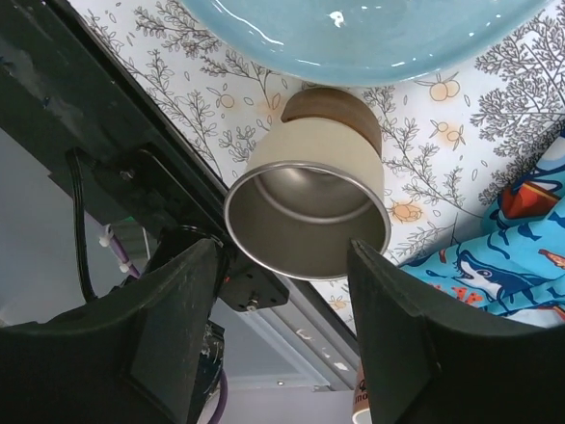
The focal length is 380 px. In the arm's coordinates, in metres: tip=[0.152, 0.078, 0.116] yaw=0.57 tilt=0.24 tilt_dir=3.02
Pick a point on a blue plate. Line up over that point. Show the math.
Blue plate: pixel (334, 23)
Spot straight below the gripper: (316, 113)
Error right in the image ~ 0.008 m
Error up in the image ~ 0.055 m
Image right, in the arm's axes = (cos(yaw), sin(yaw)) = (cos(0.57), sin(0.57)) = (0.842, 0.540)
Image up, in the arm's axes = (-sin(yaw), cos(yaw)) = (-0.540, 0.842)
Move = error right * image right + error up * image up = 0.008 * (0.842, 0.540) + 0.055 * (-0.540, 0.842) = (-0.023, 0.051) m
Goal = tip + move = (0.152, 0.078) + (-0.023, 0.051) = (0.129, 0.129) m
Distance to move = sqrt((-0.023)**2 + 0.051**2) = 0.056 m
Already lined up (within 0.02 m)? 0.056 >= 0.02, so no
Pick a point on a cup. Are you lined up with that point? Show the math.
Cup: pixel (308, 195)
Spot straight below the gripper: (316, 113)
Error right in the image ~ 0.001 m
Error up in the image ~ -0.037 m
Image right, in the arm's axes = (cos(yaw), sin(yaw)) = (cos(0.57), sin(0.57)) = (0.842, 0.540)
Image up, in the arm's axes = (-sin(yaw), cos(yaw)) = (-0.540, 0.842)
Move = error right * image right + error up * image up = 0.001 * (0.842, 0.540) + (-0.037) * (-0.540, 0.842) = (0.021, -0.031) m
Goal = tip + move = (0.152, 0.078) + (0.021, -0.031) = (0.173, 0.047) m
Distance to move = sqrt(0.021**2 + (-0.031)**2) = 0.037 m
Lined up (within 0.02 m)? 0.037 >= 0.02, so no
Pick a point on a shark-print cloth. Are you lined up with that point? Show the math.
Shark-print cloth: pixel (526, 272)
Spot straight below the gripper: (316, 113)
Error right in the image ~ 0.140 m
Error up in the image ~ -0.074 m
Image right, in the arm's axes = (cos(yaw), sin(yaw)) = (cos(0.57), sin(0.57)) = (0.842, 0.540)
Image up, in the arm's axes = (-sin(yaw), cos(yaw)) = (-0.540, 0.842)
Move = error right * image right + error up * image up = 0.140 * (0.842, 0.540) + (-0.074) * (-0.540, 0.842) = (0.158, 0.013) m
Goal = tip + move = (0.152, 0.078) + (0.158, 0.013) = (0.310, 0.091) m
Distance to move = sqrt(0.158**2 + 0.013**2) = 0.159 m
Lined up (within 0.02 m)? 0.159 >= 0.02, so no
